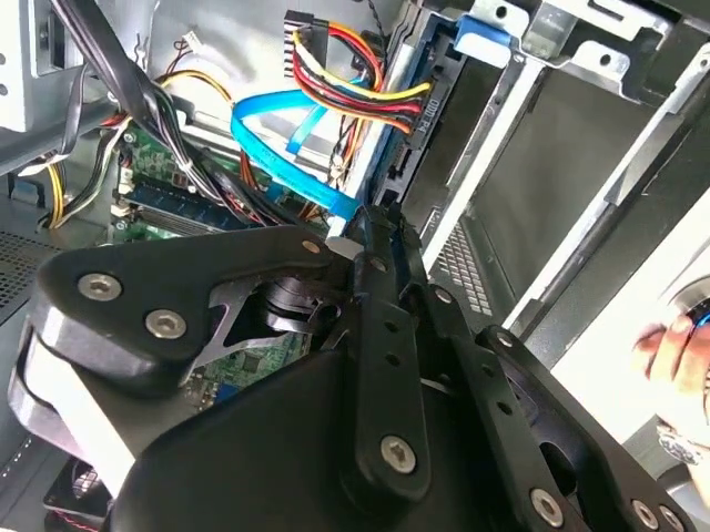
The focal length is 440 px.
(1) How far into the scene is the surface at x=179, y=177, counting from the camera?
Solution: Approximately 0.308 meters.
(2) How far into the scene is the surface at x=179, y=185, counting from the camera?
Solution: Approximately 0.308 meters.
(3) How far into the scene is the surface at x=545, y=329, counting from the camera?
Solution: Approximately 0.172 meters.
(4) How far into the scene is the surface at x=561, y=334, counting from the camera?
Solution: Approximately 0.172 meters.
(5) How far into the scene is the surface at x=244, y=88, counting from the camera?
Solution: Approximately 0.293 meters.
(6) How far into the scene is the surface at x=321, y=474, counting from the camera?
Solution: Approximately 0.062 meters.
